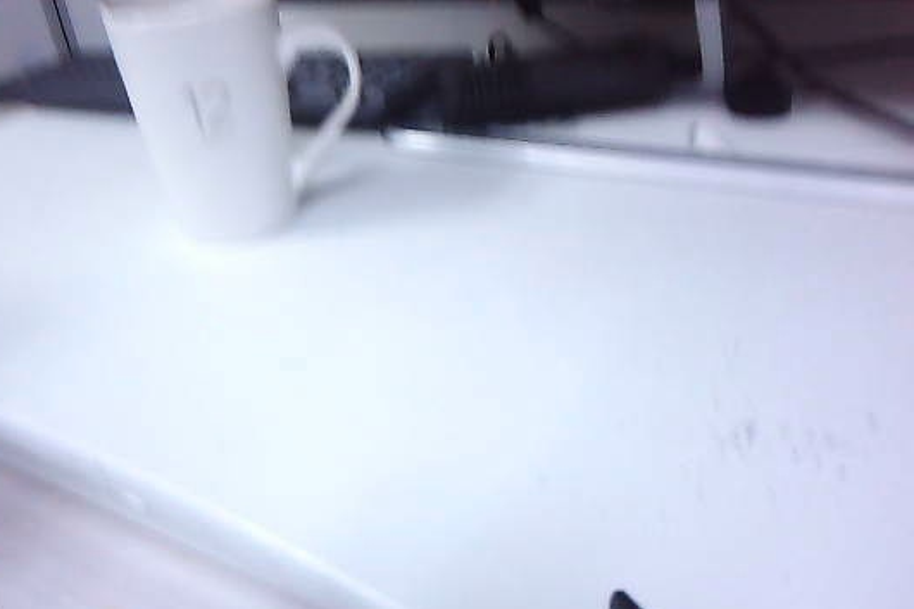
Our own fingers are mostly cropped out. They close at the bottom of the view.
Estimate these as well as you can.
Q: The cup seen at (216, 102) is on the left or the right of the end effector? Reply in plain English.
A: The cup seen at (216, 102) is positioned to the gripper's left.
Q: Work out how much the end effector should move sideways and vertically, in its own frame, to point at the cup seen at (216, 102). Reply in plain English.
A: The alignment correction needed for the cup seen at (216, 102) in the gripper frame is 72 mm left and 35 mm down.
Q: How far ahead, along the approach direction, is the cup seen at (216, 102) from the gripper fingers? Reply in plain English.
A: For the fingertips to be even with the cup seen at (216, 102), the arm must advance 307 mm.
